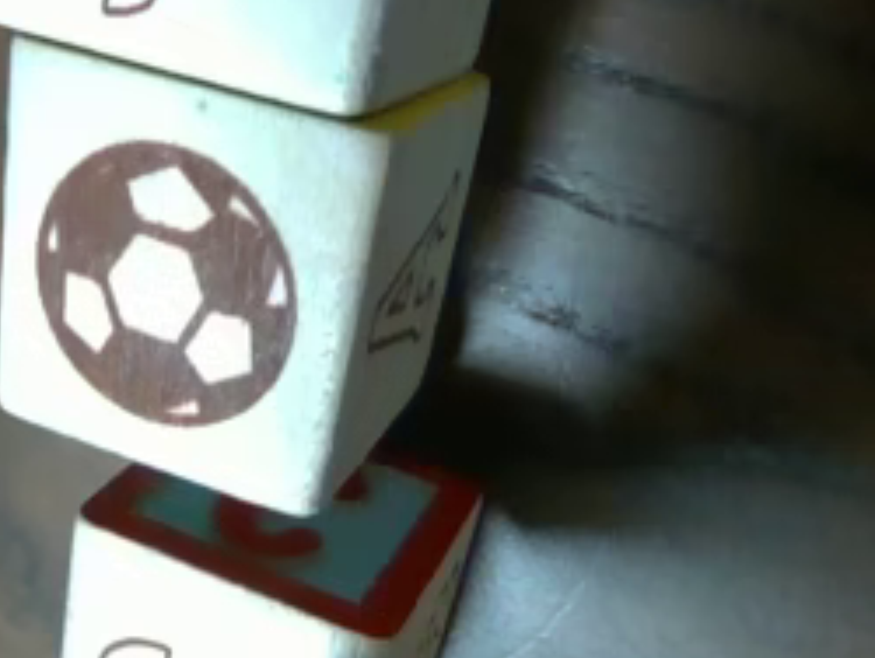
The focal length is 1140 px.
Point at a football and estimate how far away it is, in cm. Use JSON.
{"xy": [166, 271], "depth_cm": 8.2}
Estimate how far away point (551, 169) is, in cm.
9.8
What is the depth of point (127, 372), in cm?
8.6
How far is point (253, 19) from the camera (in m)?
0.07
